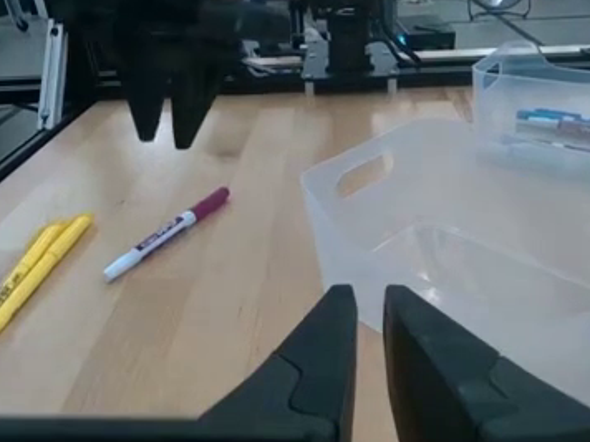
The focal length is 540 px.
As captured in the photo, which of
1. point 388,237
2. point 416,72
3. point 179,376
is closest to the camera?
point 179,376

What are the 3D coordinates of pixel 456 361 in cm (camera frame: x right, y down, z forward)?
(2.2, 1.9, 7.2)

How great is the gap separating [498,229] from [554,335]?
14.7cm

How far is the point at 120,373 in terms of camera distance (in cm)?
30.0

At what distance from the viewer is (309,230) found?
1.389 ft

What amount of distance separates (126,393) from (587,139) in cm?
41.9

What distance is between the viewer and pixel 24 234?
0.453 meters

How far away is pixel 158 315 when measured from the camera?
0.344m

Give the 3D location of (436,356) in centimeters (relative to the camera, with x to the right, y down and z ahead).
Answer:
(2.0, 1.9, 7.3)

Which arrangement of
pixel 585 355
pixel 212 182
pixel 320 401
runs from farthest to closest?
pixel 212 182
pixel 585 355
pixel 320 401

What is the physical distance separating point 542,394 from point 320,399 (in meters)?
0.027

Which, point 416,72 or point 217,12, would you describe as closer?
point 217,12

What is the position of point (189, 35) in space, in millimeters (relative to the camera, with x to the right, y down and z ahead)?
(-66, -117, 344)

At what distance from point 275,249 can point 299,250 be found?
18mm

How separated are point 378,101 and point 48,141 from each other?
412mm

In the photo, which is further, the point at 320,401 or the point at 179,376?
the point at 179,376

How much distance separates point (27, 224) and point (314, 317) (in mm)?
445

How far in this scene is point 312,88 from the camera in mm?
734

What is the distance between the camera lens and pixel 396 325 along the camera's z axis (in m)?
0.089

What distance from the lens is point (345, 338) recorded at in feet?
0.262

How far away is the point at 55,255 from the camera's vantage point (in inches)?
15.66

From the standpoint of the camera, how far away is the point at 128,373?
29.9 cm
